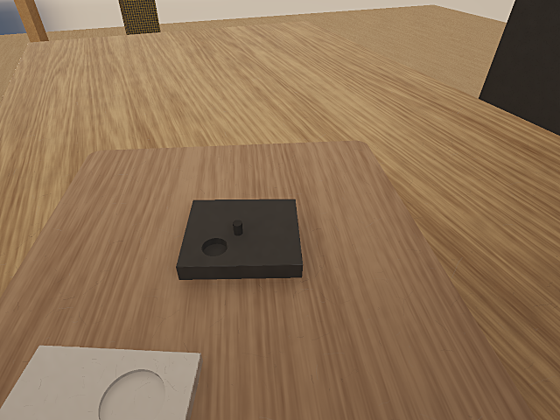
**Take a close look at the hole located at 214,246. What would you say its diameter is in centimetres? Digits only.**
2.3

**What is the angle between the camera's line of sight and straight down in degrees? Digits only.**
51

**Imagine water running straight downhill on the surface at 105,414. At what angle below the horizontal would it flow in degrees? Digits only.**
0

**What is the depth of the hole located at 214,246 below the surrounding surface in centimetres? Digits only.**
0.8

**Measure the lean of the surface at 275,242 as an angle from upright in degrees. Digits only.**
90

